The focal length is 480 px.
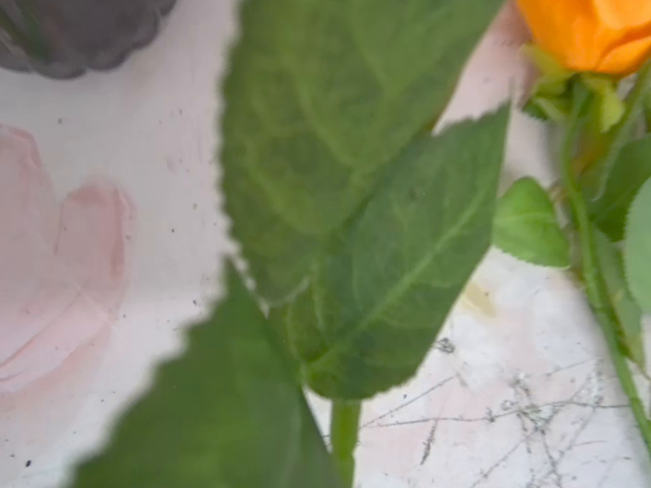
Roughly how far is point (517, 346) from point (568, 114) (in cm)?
9.2

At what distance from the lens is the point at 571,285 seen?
0.207m

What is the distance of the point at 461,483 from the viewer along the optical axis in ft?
0.659

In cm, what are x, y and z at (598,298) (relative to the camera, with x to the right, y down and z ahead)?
(11.2, 2.1, 19.7)

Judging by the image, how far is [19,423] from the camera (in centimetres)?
19.8

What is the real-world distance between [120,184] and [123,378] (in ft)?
0.248

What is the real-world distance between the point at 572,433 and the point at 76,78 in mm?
253

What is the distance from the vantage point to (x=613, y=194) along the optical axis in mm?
190

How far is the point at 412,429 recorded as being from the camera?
0.662 feet

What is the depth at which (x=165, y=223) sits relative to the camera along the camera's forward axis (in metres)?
0.205

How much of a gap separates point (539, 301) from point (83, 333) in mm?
192

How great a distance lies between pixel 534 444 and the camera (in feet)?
0.665

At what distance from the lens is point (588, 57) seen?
0.171 m

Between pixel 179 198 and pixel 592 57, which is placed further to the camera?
pixel 179 198

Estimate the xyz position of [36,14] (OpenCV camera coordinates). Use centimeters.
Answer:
(-9.4, -7.0, 16.2)

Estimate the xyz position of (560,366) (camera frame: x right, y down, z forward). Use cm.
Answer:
(10.0, 4.9, 20.5)

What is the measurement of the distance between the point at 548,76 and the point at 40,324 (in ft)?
0.751

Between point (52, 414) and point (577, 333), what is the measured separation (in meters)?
0.223

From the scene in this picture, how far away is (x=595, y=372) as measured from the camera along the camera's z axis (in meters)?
0.205
